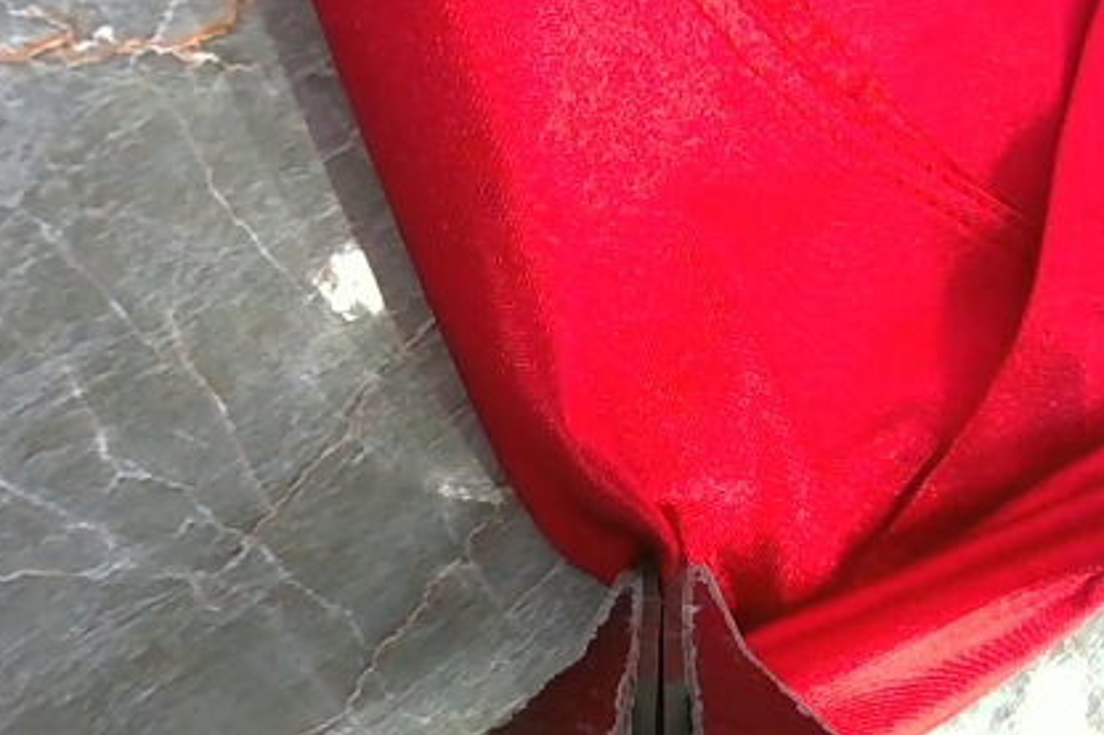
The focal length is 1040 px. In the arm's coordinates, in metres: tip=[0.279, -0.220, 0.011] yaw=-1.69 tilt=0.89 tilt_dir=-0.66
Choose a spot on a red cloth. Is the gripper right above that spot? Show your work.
Red cloth: pixel (853, 179)
Spot straight below the gripper: (643, 585)
Offset right in the image: about 0.039 m
Offset up in the image: about 0.061 m
Image right, in the arm's axes = (cos(yaw), sin(yaw)) = (cos(-1.69), sin(-1.69)) = (-0.119, -0.993)
Image up, in the arm's axes = (-sin(yaw), cos(yaw)) = (0.993, -0.119)
Move = offset right * image right + offset up * image up = 0.039 * (-0.119, -0.993) + 0.061 * (0.993, -0.119) = (0.056, -0.046) m
Target = tip + move = (0.279, -0.220) + (0.056, -0.046) = (0.335, -0.266) m
Length of the move = sqrt(0.056^2 + (-0.046)^2) = 0.072 m
Lined up (within 0.02 m)? 0.072 >= 0.02, so no
